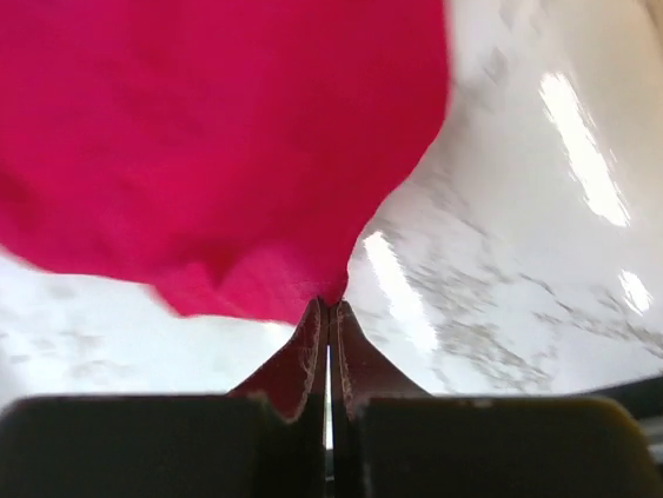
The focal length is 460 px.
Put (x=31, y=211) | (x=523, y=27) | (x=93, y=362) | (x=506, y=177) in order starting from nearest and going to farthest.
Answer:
(x=523, y=27)
(x=506, y=177)
(x=31, y=211)
(x=93, y=362)

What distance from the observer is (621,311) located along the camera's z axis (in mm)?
207

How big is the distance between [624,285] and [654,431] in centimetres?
8.0

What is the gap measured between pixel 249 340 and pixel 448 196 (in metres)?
0.149

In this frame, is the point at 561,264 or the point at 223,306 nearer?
the point at 561,264

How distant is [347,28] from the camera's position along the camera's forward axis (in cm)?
19.5

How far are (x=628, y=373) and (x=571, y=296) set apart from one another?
48mm

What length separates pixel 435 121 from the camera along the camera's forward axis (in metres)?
0.205

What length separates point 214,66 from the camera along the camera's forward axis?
0.217 m

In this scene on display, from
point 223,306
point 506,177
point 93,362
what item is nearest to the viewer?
point 506,177

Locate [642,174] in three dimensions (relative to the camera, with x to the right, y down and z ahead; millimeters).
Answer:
(128, -31, 187)

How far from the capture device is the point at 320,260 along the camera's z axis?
23.4 centimetres

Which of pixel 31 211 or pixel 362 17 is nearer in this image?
pixel 362 17

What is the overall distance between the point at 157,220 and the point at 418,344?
158 mm

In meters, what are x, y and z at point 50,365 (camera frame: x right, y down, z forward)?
(-0.218, 0.090, 0.356)

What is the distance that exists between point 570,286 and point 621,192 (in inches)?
1.86

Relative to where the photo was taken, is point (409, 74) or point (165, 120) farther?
point (165, 120)

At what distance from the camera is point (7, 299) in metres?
0.344

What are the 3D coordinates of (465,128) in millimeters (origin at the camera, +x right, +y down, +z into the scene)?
(59, -53, 203)

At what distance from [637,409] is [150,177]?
276 millimetres

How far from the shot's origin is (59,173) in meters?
0.271

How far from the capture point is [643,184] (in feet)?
0.615

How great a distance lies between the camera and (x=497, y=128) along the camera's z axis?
19.9 centimetres
